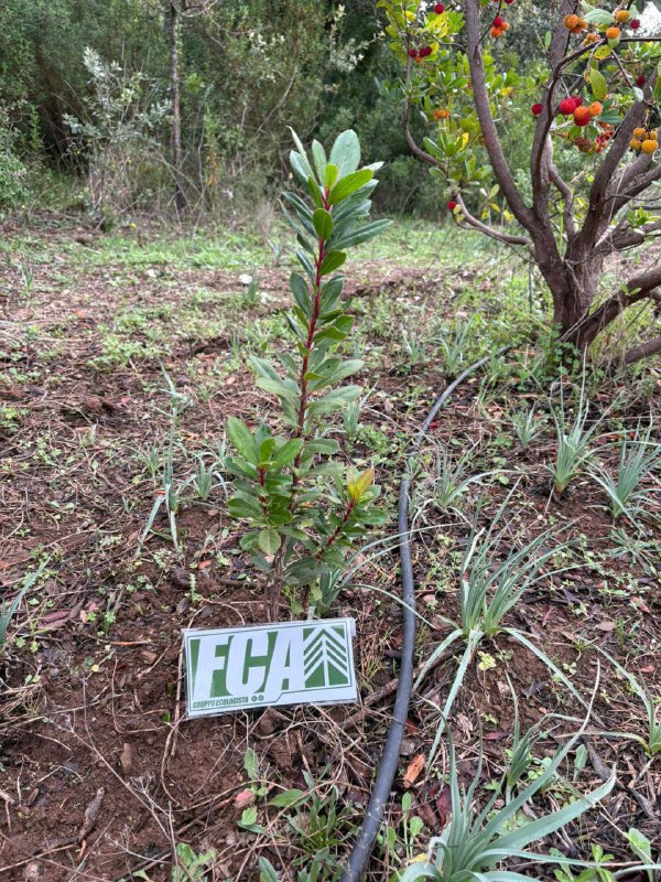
[INFO] the strawberry tree at (311, 391) max extent: 58 cm
[INFO] closer: the white rectangular sign or the tree branch at (457, 195): the white rectangular sign
[INFO] direct distance the strawberry tree at (311, 391)–the tree branch at (457, 195): 111 cm
[INFO] the clump of grass at (495, 599) width estimate: 23 cm
[INFO] est. distance the white rectangular sign at (269, 665) to the clump of grass at (495, 599): 32 cm
